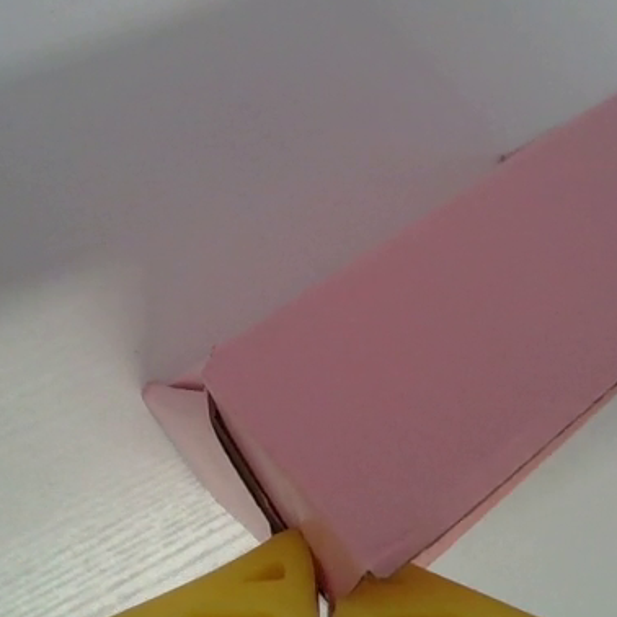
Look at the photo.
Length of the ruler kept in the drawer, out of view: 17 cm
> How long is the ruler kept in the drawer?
The ruler in the drawer is 17 cm long.
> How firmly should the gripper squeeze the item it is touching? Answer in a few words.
Gently, to avoid crushing it.
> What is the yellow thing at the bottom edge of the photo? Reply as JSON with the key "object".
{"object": "gripper fingers"}
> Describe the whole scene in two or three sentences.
A pink cardboard box lies at an angle on a pale surface, with flaps showing at its near end. Two yellow gripper fingers reach in from the bottom edge and meet the box's lower corner. A soft grey shadow falls over the surface beside it.
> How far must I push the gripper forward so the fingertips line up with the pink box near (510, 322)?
approximately 1.6 cm
